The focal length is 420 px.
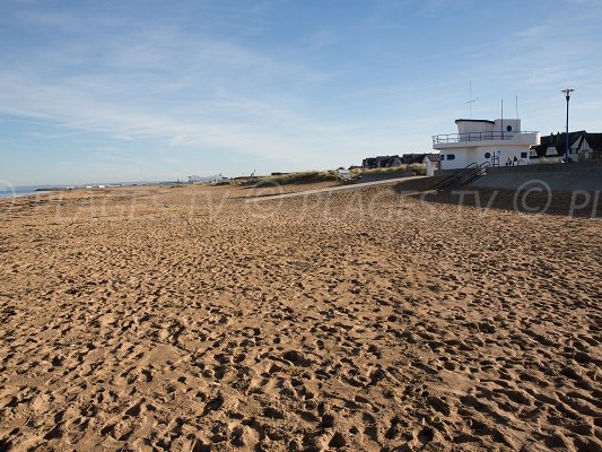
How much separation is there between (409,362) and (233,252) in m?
7.26

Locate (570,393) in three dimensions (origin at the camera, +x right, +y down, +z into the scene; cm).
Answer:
(249, 155, 387)

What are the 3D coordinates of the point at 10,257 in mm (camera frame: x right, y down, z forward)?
(-7973, 854, 11354)

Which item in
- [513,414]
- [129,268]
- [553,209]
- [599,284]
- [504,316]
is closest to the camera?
[513,414]

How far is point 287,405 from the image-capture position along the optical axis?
3.89 meters

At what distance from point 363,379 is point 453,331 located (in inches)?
67.9

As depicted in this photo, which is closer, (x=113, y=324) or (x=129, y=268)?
(x=113, y=324)

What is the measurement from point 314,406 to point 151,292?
4794mm

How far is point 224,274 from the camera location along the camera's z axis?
883 centimetres

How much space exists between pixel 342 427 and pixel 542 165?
2476 cm

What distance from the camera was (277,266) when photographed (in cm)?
942

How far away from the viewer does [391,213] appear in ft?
62.9

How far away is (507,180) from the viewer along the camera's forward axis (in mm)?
26015

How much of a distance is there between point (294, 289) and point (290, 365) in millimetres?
2870

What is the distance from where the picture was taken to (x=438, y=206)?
21193 mm

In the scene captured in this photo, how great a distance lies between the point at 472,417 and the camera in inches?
140

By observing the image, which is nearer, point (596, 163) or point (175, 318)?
point (175, 318)

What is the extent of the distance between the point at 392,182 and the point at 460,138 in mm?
7649

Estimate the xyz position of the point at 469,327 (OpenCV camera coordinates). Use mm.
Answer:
(2213, 1330, 5494)

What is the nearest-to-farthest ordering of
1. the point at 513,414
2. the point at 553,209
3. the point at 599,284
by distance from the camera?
the point at 513,414 < the point at 599,284 < the point at 553,209

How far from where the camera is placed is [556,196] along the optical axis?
19.3 metres

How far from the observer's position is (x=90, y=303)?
23.0ft

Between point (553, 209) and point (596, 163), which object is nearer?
point (553, 209)
